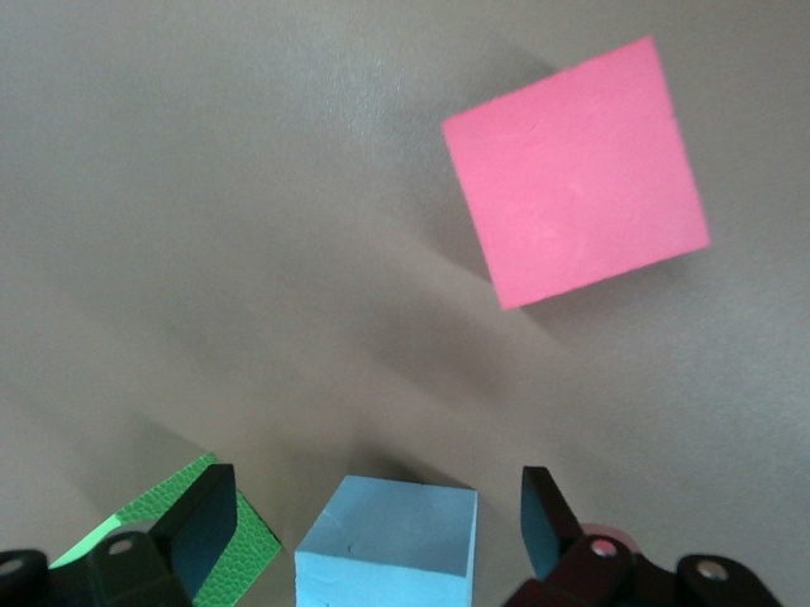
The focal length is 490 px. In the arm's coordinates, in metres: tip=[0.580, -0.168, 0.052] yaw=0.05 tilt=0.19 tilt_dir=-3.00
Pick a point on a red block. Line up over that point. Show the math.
Red block: pixel (576, 171)
Spot straight below the gripper: (410, 432)
Error right in the image: about 0.062 m
Error up in the image: about 0.102 m
Image right, in the arm's axes = (cos(yaw), sin(yaw)) = (cos(0.05), sin(0.05)) = (0.999, 0.050)
Image up, in the arm's axes = (-sin(yaw), cos(yaw)) = (-0.050, 0.999)
Move = error right * image right + error up * image up = 0.062 * (0.999, 0.050) + 0.102 * (-0.050, 0.999) = (0.057, 0.105) m
Target = tip + move = (0.580, -0.168) + (0.057, 0.105) = (0.637, -0.063) m
Distance to move = sqrt(0.057^2 + 0.105^2) = 0.119 m
Already lined up (within 0.02 m)? 0.119 >= 0.02, so no
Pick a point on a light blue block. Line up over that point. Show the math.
Light blue block: pixel (386, 557)
Spot straight below the gripper: (410, 432)
Error right in the image: about 0.001 m
Error up in the image: about -0.026 m
Image right, in the arm's axes = (cos(yaw), sin(yaw)) = (cos(0.05), sin(0.05)) = (0.999, 0.050)
Image up, in the arm's axes = (-sin(yaw), cos(yaw)) = (-0.050, 0.999)
Move = error right * image right + error up * image up = 0.001 * (0.999, 0.050) + (-0.026) * (-0.050, 0.999) = (0.002, -0.026) m
Target = tip + move = (0.580, -0.168) + (0.002, -0.026) = (0.582, -0.194) m
Distance to move = sqrt(0.002^2 + (-0.026)^2) = 0.026 m
Already lined up (within 0.02 m)? 0.026 >= 0.02, so no
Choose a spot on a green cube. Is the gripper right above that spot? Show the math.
Green cube: pixel (244, 551)
Spot straight below the gripper: (410, 432)
Error right in the image: about -0.074 m
Error up in the image: about -0.052 m
Image right, in the arm's axes = (cos(yaw), sin(yaw)) = (cos(0.05), sin(0.05)) = (0.999, 0.050)
Image up, in the arm's axes = (-sin(yaw), cos(yaw)) = (-0.050, 0.999)
Move = error right * image right + error up * image up = -0.074 * (0.999, 0.050) + (-0.052) * (-0.050, 0.999) = (-0.071, -0.056) m
Target = tip + move = (0.580, -0.168) + (-0.071, -0.056) = (0.509, -0.224) m
Distance to move = sqrt((-0.071)^2 + (-0.056)^2) = 0.090 m
Lined up (within 0.02 m)? 0.090 >= 0.02, so no
